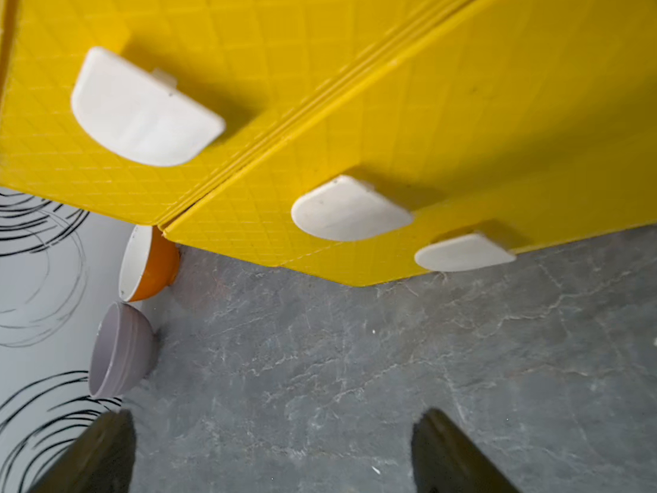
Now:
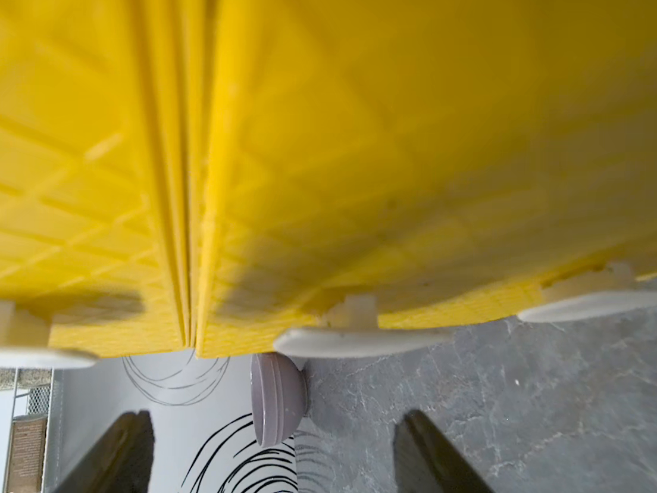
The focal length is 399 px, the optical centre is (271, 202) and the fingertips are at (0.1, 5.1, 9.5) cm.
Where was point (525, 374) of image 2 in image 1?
[381, 325]
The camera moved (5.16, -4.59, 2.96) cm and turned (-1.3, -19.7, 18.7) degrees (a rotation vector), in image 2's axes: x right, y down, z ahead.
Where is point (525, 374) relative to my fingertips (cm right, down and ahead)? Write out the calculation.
Match in image 1: (381, 325)
Lens distortion: small
Corrected for the turn = (381, 325) rotated by (1.3, 19.7, -18.7) degrees = (590, 264)
Disparity in y = 264 − 374 = -110 px
Pixels from centre = 264 − 202 = 62 px
Depth = (focal length × move down − pixels from centre × move ahead) ÷ disparity = (399 × (-4.59) − 62 × 2.96) ÷ (-110) = (-1831.41 − 183.52) ÷ (-110) = -2014.93 ÷ (-110) = 18.3 cm
Right of the camera ≈ 11.7 cm
Down from the camera ≈ 7.4 cm
From the fingertips = (right, down, depth) − fingertips = (11.7, 7.4, 18.3) − (0.1, 5.1, 9.5) = (11.6, 2.3, 8.8) cm
Between the fingers? no
